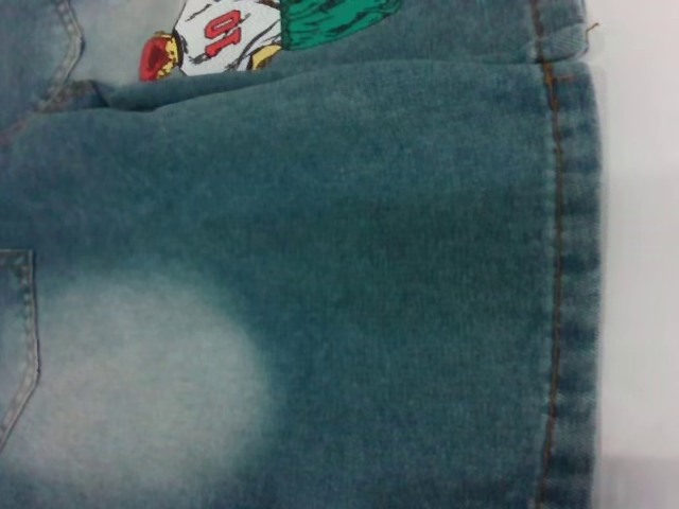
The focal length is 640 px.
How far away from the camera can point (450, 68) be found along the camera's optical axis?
0.728 ft

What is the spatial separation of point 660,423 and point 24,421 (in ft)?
0.83

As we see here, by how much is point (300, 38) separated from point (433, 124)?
0.258ft

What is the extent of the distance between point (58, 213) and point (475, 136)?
0.624 feet

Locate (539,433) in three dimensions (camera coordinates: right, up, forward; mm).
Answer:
(60, -55, 201)

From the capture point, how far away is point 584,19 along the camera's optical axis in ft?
0.71

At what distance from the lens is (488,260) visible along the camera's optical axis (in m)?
0.22

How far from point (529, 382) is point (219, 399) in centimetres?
11.8

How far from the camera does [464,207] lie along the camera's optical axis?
221 mm

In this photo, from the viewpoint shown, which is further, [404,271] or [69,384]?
[69,384]

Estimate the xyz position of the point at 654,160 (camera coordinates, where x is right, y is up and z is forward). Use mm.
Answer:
(96, 30, 203)

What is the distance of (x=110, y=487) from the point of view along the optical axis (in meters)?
0.26

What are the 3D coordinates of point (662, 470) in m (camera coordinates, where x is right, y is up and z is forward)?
(0.090, -0.061, 0.185)

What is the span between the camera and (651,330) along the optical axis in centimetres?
19.4

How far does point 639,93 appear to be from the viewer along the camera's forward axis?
0.684 feet

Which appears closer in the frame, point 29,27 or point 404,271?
point 404,271

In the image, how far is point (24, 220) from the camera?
301 mm

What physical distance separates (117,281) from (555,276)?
183mm

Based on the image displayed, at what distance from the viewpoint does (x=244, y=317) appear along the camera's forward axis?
0.832 feet

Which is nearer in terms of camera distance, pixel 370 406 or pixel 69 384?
pixel 370 406

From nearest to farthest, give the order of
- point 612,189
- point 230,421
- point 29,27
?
point 612,189 → point 230,421 → point 29,27

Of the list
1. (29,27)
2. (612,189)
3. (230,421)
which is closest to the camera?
(612,189)

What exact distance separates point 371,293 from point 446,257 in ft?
0.10
